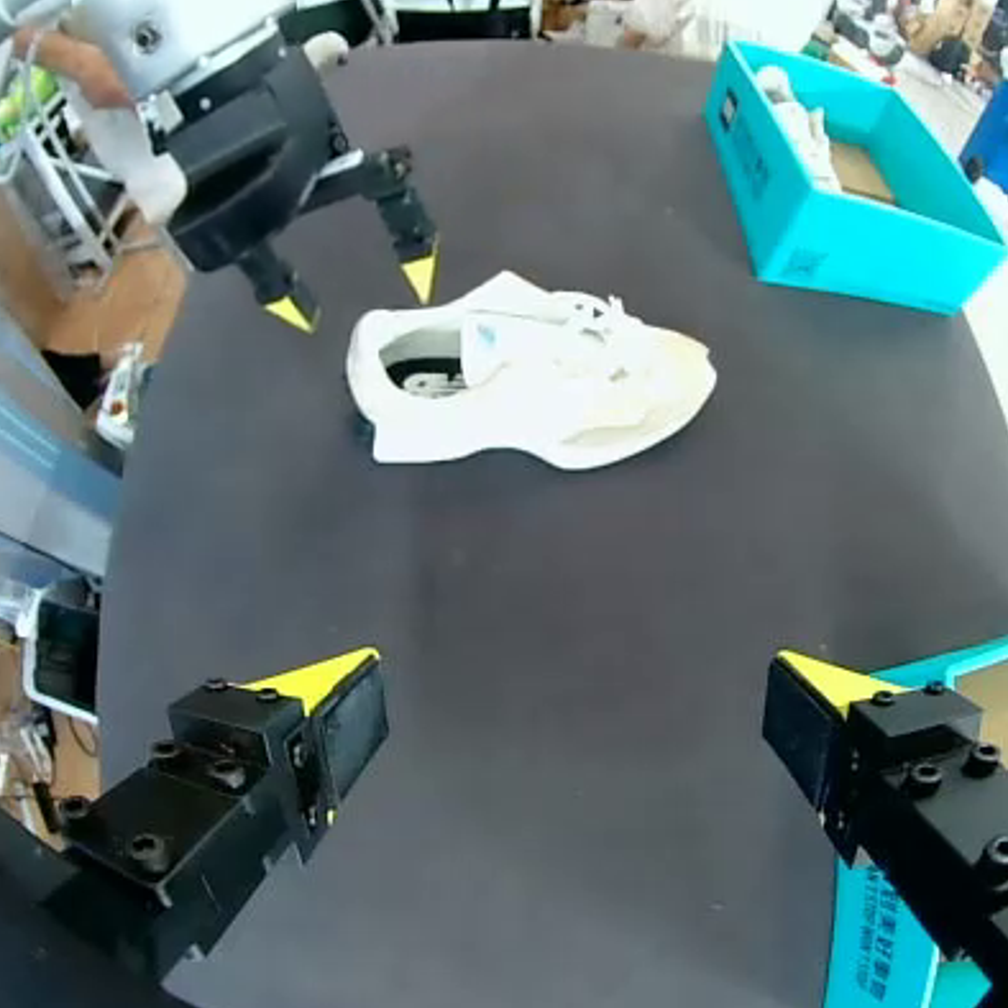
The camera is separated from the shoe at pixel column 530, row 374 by 34.9 cm.
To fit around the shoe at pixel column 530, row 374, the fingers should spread 12.7 cm.
